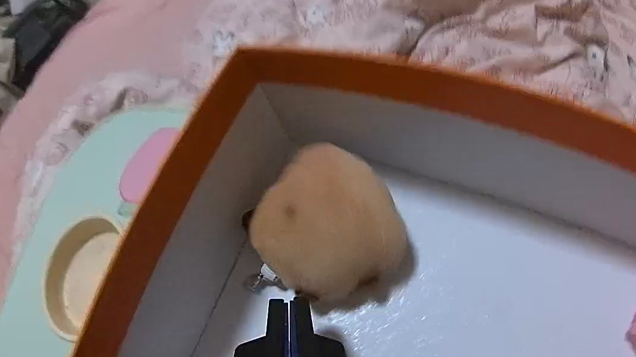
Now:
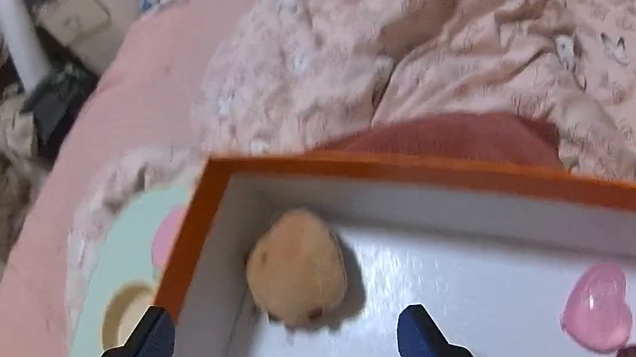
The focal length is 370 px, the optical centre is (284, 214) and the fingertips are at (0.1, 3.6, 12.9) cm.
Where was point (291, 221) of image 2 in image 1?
[318, 157]
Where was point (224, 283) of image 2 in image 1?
[217, 231]
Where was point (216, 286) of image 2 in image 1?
[206, 234]
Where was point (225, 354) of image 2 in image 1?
[206, 322]
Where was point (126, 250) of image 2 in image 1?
[89, 178]
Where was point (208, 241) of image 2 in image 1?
[211, 167]
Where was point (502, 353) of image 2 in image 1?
out of view
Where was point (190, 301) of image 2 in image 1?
[175, 244]
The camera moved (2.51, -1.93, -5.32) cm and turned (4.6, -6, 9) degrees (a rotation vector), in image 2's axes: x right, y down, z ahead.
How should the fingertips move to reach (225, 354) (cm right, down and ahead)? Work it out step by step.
Match in image 1: (206, 322)
Lens distortion: small
Without the rotation = (206, 322) rotated by (-4.6, 6, -9) degrees = (264, 361)
Parallax in x = 264 − 225 = 39 px
Pixels from centre = 264 − 284 = -20 px
Depth = (focal length × move right − pixels from centre × move ahead) ÷ parallax = (370 × 2.51 − (-20) × (-5.32)) ÷ 39 = (928.7 − 106.4) ÷ 39 = 822.3 ÷ 39 = 21.1 cm
Right of the camera ≈ -3.6 cm
Down from the camera ≈ 8.5 cm
Offset = (right, down, depth) − fingertips = (-3.6, 8.5, 21.1) − (0.1, 3.6, 12.9) = (-3.7, 4.9, 8.2) cm
Between the fingers? no
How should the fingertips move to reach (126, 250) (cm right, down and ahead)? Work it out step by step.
Match in image 1: (89, 178)
Lens distortion: too large to triangulate
Depth ≈ 29.2 cm
Right of the camera ≈ -13.5 cm
Down from the camera ≈ 3.0 cm
Offset = (right, down, depth) − fingertips = (-13.5, 3.0, 29.2) − (0.1, 3.6, 12.9) = (-13.6, -0.6, 16.3) cm
Between the fingers? no
